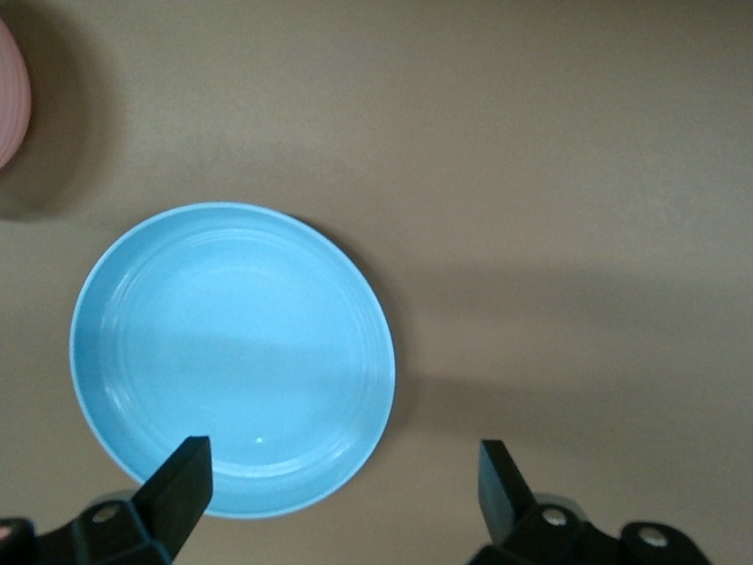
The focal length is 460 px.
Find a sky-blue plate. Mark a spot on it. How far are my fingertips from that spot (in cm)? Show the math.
Where the fingertips would meet: pixel (349, 450), depth ≈ 16.4 cm
Sky-blue plate: pixel (226, 326), depth ≈ 28.7 cm
Ahead = object depth − fingertip depth = 28.7 − 16.4 = 12.3 cm
Right of the fingertips ≈ -8.6 cm
Down from the fingertips ≈ -3.3 cm
Straight-line distance = √(ahead² + right² + down²) = √(12.3² + (-8.6)² + (-3.3)²) = 15.4 cm
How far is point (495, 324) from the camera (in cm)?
28.2
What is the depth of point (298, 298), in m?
0.280
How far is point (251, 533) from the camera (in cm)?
31.5
